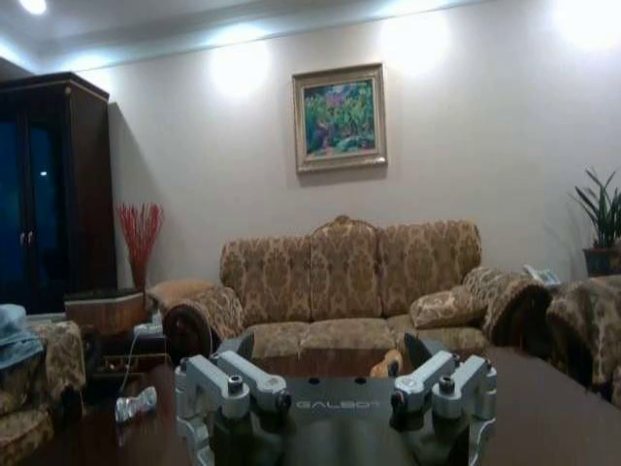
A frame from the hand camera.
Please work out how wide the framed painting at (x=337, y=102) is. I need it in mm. around 778 mm
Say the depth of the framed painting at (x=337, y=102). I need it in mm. around 2760 mm
